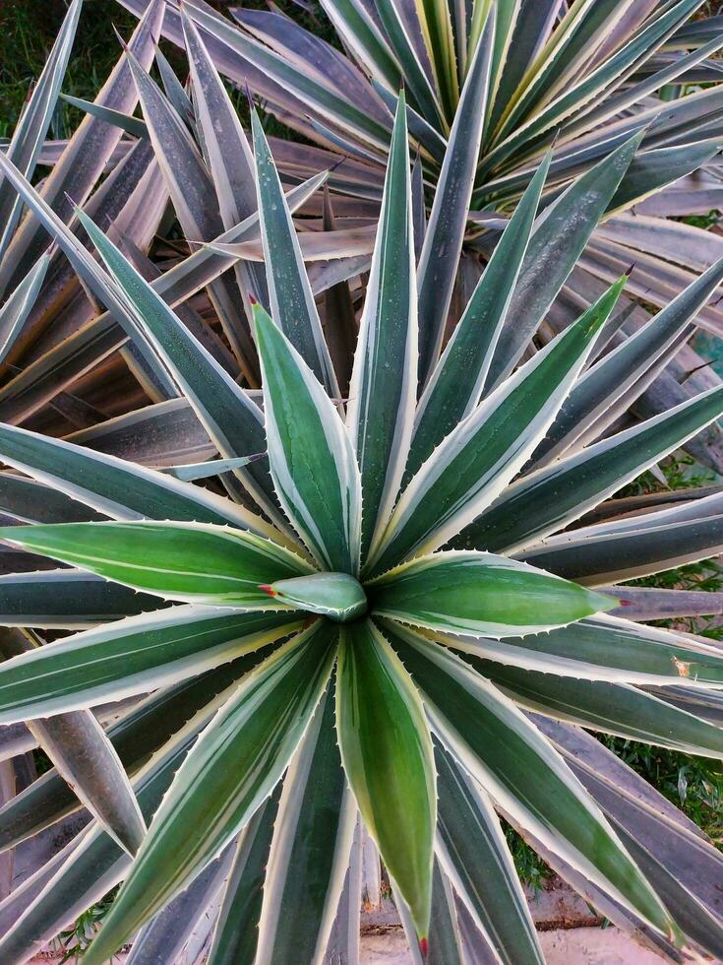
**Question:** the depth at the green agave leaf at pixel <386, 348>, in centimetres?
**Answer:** 81.4

